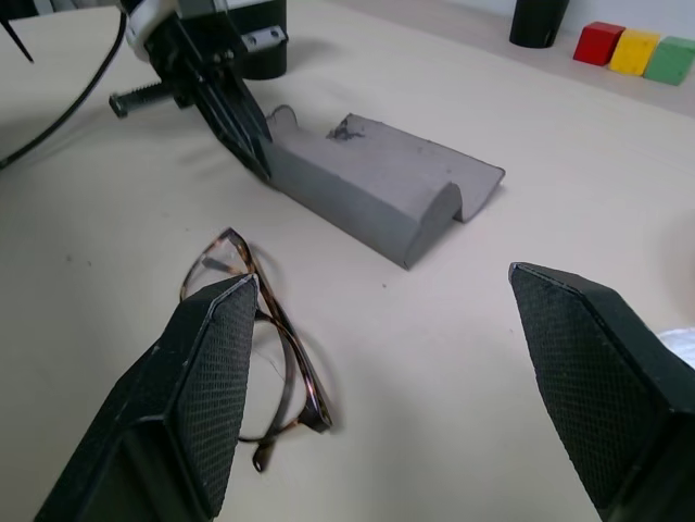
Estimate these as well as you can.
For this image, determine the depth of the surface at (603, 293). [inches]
3 inches
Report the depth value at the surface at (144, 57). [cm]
30 centimetres
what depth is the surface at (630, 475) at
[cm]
6 centimetres
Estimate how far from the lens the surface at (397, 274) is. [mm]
246 millimetres
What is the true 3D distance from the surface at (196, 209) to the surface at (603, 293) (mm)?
258 millimetres
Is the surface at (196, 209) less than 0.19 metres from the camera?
no
